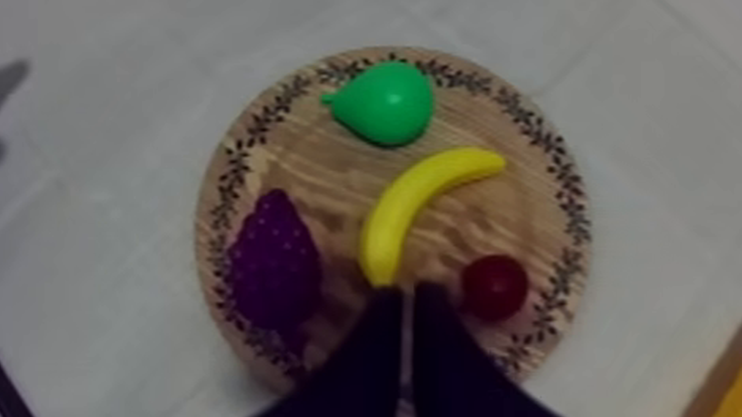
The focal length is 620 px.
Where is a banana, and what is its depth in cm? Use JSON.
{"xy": [395, 215], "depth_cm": 44.0}
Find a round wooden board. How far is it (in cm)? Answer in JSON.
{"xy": [313, 180], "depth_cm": 48.0}
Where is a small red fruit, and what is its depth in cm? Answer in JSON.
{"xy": [493, 286], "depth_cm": 42.1}
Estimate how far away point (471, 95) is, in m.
0.51
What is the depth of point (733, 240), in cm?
49.6
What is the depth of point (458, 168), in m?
0.46
